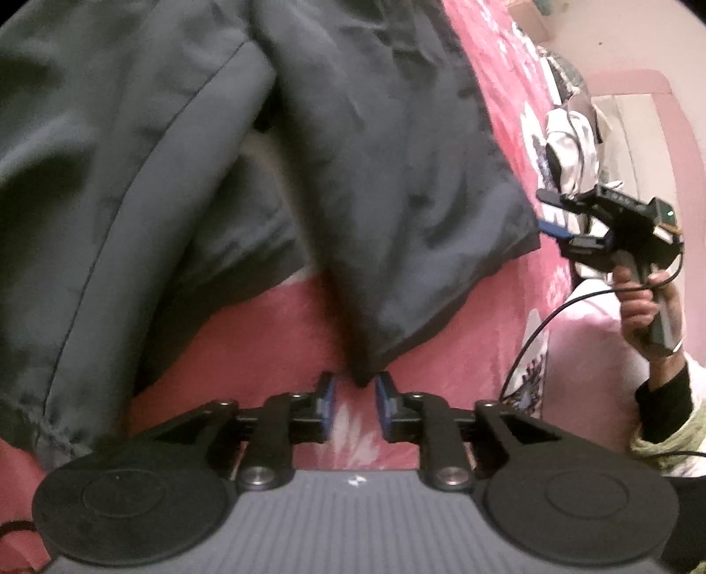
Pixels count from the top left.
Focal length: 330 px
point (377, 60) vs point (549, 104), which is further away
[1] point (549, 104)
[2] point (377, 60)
1
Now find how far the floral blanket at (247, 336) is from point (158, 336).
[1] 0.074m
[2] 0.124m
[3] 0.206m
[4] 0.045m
4
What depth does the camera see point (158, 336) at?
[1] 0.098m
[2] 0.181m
1
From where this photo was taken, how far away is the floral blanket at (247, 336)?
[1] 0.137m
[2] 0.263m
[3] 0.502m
1
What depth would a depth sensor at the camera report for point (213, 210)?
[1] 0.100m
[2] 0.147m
1
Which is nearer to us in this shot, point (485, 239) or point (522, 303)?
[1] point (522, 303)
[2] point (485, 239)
2
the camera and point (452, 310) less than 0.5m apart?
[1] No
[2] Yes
2
